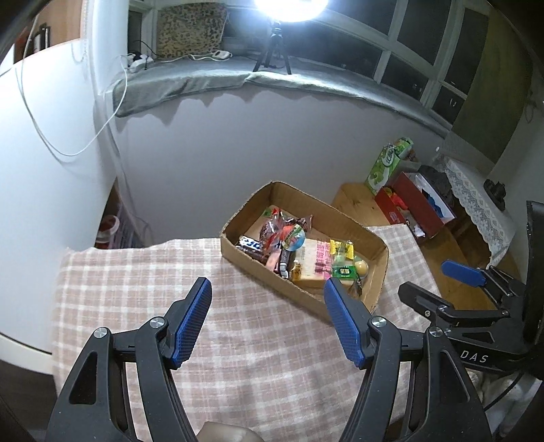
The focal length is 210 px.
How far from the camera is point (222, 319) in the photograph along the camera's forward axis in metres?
0.290

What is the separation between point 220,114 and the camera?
1.881ft

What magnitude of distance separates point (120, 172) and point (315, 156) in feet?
2.489

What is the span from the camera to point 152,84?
42.3cm

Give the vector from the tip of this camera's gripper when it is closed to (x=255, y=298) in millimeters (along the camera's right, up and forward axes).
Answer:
(-19, -80, 189)

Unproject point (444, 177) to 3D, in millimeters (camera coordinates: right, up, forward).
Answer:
(1019, 282, 863)

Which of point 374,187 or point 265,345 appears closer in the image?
point 265,345

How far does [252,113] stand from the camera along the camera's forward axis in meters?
0.595

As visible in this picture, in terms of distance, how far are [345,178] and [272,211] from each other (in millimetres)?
692

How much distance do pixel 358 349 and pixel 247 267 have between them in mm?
260

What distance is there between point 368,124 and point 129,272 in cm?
90.7

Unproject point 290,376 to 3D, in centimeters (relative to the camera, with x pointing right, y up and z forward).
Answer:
(3.3, -22.0, 24.8)

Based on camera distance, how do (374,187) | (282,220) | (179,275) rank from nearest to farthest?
(179,275) → (282,220) → (374,187)

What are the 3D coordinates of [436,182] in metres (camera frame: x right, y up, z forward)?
(0.913, 0.237, 0.842)

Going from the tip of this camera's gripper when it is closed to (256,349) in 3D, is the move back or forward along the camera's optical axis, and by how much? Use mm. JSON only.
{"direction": "forward", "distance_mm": 139}

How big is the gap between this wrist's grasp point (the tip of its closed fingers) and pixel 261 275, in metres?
0.187

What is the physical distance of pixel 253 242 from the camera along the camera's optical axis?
349 mm

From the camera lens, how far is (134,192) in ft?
2.316

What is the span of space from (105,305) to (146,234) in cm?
74.6

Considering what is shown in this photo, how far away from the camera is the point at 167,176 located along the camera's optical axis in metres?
0.698

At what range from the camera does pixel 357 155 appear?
832 mm

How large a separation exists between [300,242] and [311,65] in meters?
1.160

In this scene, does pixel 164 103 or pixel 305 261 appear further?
pixel 164 103

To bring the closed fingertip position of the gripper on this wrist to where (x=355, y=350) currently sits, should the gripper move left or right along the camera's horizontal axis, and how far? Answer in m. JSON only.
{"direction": "right", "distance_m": 0.036}

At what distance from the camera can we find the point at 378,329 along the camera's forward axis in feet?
0.235

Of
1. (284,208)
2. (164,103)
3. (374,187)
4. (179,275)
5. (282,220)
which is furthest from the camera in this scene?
(374,187)

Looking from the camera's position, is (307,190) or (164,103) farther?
(307,190)
